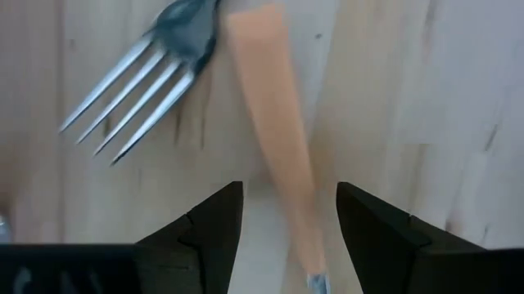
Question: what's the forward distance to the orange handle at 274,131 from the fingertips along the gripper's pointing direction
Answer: Estimated 0.01 m.

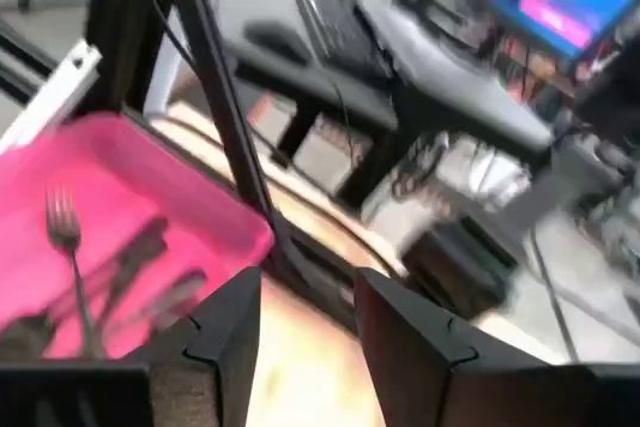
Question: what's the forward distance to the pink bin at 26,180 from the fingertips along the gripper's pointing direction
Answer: Estimated 0.19 m.

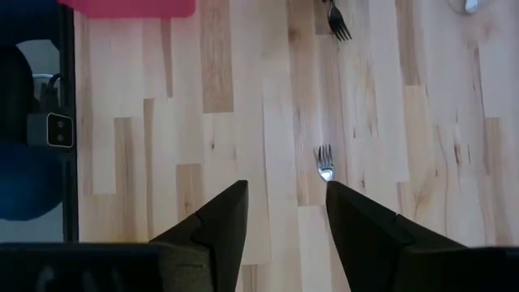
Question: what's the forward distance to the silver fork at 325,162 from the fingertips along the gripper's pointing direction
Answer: Estimated 0.27 m.

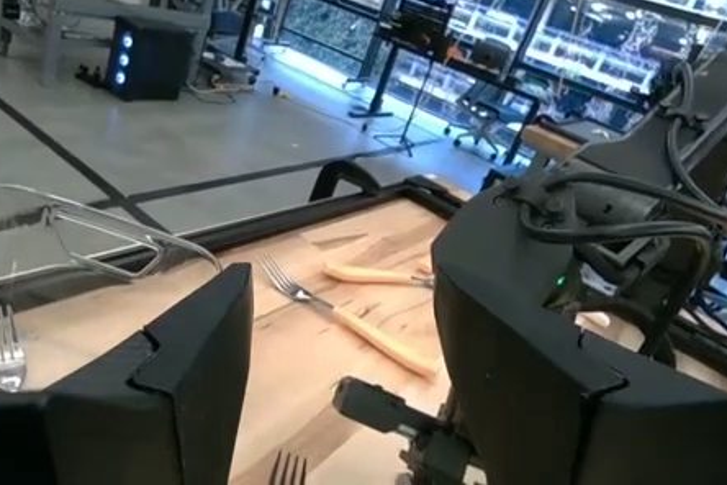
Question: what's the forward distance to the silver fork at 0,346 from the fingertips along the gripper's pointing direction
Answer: Estimated 0.19 m.

